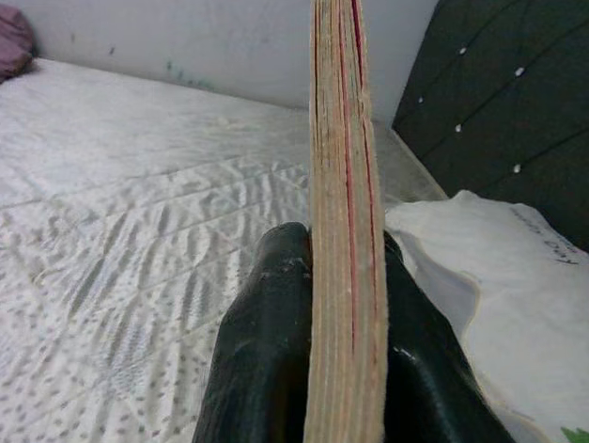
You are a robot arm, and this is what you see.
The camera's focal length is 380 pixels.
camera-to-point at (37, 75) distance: 1133 mm
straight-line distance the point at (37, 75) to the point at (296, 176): 844 mm
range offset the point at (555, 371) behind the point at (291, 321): 358 mm
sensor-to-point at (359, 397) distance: 63 mm
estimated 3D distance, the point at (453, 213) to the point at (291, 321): 681 mm
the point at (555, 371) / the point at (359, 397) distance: 474 mm
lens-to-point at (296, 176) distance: 970 mm
